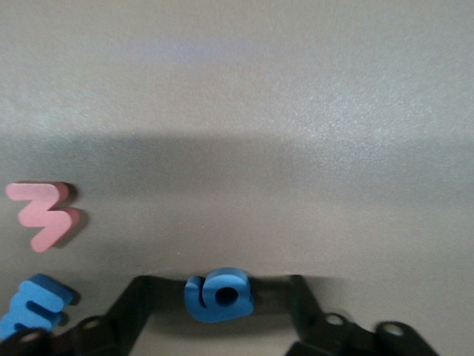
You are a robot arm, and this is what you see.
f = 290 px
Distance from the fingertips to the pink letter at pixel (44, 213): 9.7 cm.
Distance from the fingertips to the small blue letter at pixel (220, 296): 1.9 cm.
